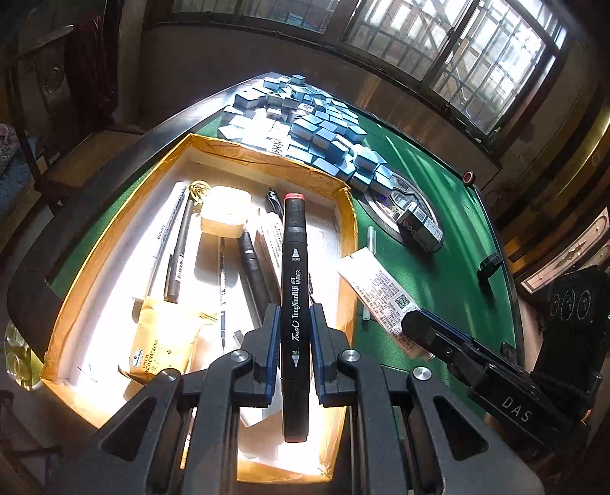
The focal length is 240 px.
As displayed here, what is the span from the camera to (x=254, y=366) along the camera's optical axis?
7.8 centimetres

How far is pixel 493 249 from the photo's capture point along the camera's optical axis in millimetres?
495

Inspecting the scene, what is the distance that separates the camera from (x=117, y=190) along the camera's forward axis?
0.756 ft

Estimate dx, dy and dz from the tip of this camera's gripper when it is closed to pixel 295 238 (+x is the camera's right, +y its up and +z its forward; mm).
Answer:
(2, 41, 4)

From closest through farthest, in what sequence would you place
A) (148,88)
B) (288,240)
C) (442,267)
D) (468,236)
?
(288,240) → (442,267) → (468,236) → (148,88)

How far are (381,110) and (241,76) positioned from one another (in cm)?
89.4

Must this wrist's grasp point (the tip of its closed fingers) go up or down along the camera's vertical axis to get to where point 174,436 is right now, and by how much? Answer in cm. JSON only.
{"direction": "down", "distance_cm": 2.2}

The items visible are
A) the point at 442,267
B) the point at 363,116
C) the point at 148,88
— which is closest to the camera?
the point at 442,267

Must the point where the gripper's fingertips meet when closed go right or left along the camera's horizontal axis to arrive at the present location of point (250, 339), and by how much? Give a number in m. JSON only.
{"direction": "left", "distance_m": 0.018}

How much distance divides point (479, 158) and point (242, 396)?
179.3 centimetres

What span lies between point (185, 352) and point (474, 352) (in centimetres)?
18.5

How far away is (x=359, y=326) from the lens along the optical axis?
0.804 ft

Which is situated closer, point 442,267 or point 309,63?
point 442,267

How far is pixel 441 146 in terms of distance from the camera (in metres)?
1.204

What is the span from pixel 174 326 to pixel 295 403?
107 millimetres

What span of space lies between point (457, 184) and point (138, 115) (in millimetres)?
2183

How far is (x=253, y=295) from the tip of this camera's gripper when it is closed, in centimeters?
8.3

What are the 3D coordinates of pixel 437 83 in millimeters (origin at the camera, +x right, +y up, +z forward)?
(929, 1080, 1010)

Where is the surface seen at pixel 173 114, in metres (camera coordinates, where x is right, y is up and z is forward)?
(-0.917, 1.041, 1.406)

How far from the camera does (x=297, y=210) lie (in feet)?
0.470

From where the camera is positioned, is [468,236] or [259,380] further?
[468,236]

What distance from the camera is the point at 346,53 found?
1.008 metres

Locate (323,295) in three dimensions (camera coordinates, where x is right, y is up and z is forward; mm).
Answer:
(31, -47, 241)

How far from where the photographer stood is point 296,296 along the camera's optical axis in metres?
0.120

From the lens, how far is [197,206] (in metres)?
0.247

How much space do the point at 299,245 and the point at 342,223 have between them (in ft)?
0.543

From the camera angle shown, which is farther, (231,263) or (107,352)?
(231,263)
